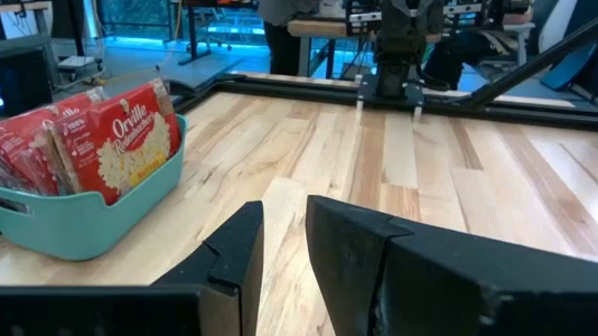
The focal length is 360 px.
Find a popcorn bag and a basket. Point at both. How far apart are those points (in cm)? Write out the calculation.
Popcorn bag: pixel (117, 140), depth: about 34.8 cm
Basket: pixel (72, 227), depth: about 30.0 cm
Gap in the image plane: about 7.7 cm
Depth gap = 34.8 - 30.0 = 4.8 cm
Distance = sqrt(gap in the image plane^2 + depth gap^2) = sqrt(7.7^2 + 4.8^2) = 9.1 cm
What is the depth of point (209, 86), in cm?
79.1
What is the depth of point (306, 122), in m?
0.654
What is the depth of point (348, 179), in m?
0.468
